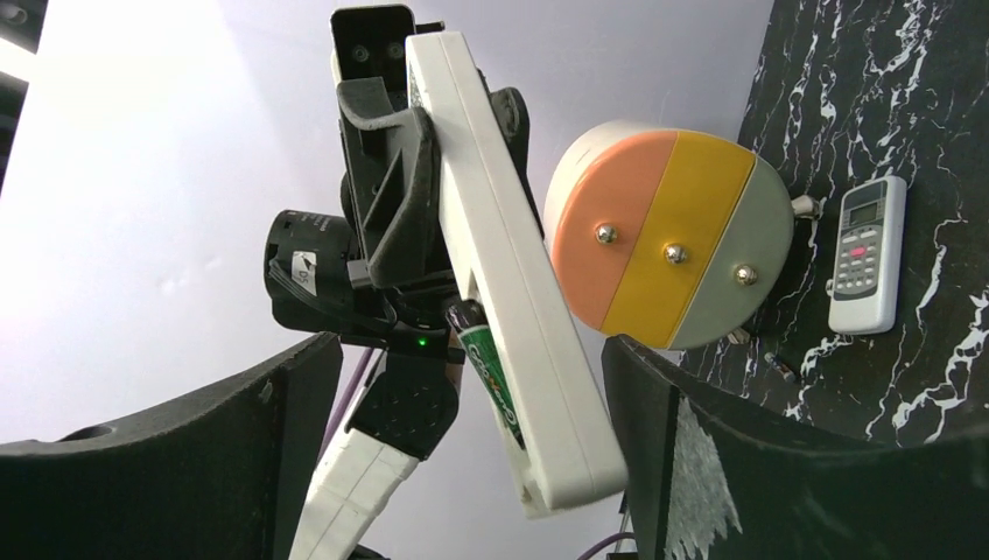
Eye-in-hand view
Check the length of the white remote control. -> It comes to about 0.135 m.
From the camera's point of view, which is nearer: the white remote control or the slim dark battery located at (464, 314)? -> Looks like the slim dark battery.
